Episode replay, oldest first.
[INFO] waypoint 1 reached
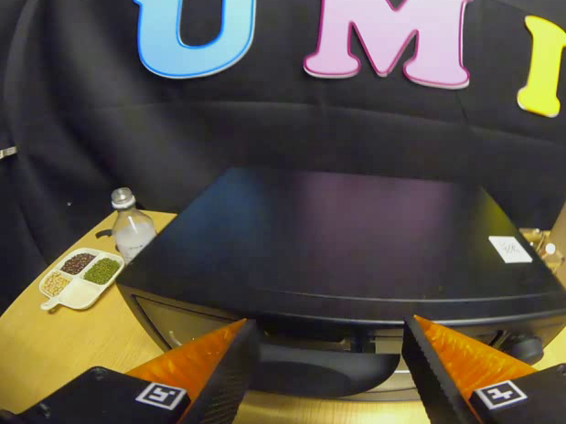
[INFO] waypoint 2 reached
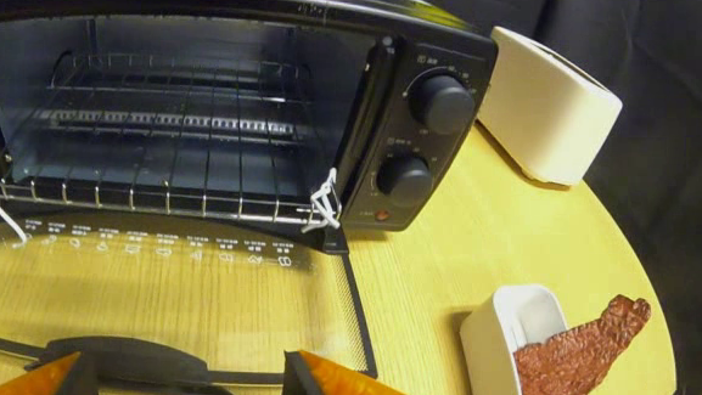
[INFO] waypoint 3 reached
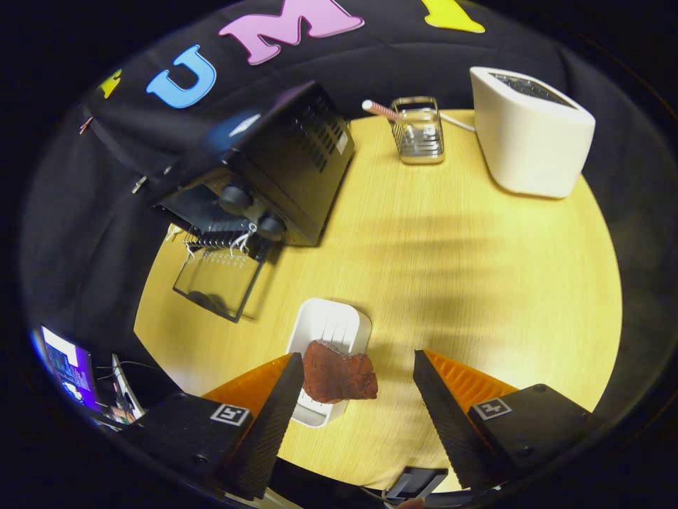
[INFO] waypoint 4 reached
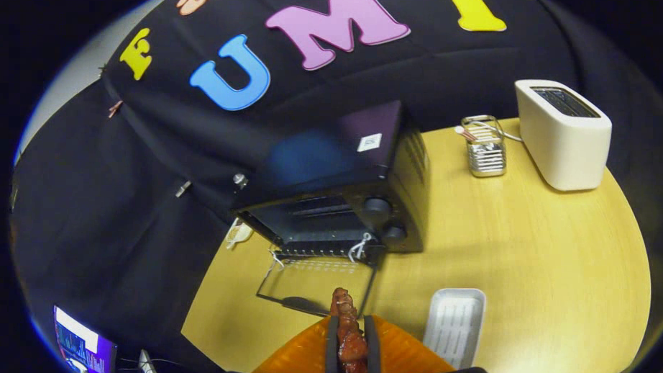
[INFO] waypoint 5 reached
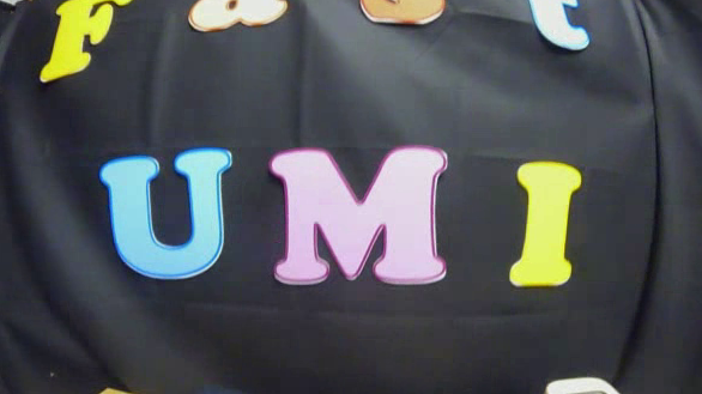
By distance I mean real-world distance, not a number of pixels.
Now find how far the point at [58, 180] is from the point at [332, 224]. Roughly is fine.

Approx. 71 cm

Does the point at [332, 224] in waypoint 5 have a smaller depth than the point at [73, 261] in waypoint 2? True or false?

False

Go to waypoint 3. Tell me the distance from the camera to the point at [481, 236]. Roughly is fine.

Approx. 24 cm

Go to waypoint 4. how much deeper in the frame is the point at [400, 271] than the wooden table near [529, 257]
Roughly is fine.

Approx. 11 cm

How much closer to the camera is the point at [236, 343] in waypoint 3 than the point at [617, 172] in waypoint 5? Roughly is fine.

47 cm

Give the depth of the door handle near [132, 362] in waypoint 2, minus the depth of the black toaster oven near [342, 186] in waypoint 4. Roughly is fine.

-12 cm

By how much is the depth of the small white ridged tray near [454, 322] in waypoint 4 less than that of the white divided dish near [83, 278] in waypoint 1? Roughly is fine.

21 cm

